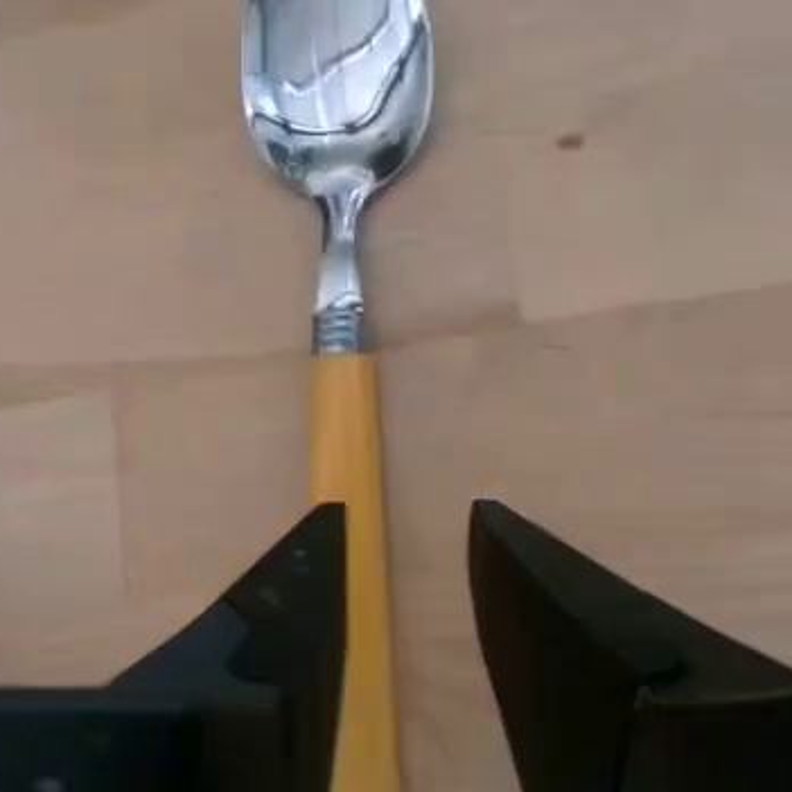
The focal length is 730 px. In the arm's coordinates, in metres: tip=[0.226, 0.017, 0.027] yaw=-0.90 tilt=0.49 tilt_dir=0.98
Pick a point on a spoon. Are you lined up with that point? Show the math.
Spoon: at (346, 429)
Spot straight below the gripper: (408, 536)
Error right in the image ≈ -0.010 m
Error up in the image ≈ 0.018 m
Image right, in the arm's axes = (cos(yaw), sin(yaw)) = (cos(-0.90), sin(-0.90)) = (0.622, -0.783)
Image up, in the arm's axes = (-sin(yaw), cos(yaw)) = (0.783, 0.622)
Move = error right · image right + error up · image up = -0.010 · (0.622, -0.783) + 0.018 · (0.783, 0.622) = (0.008, 0.019) m
New position = tip + move = (0.226, 0.017) + (0.008, 0.019) = (0.234, 0.036) m
Length of the move = √(0.008² + 0.019²) = 0.021 m
Lined up (within 0.02 m)? 0.021 ≥ 0.02, so no
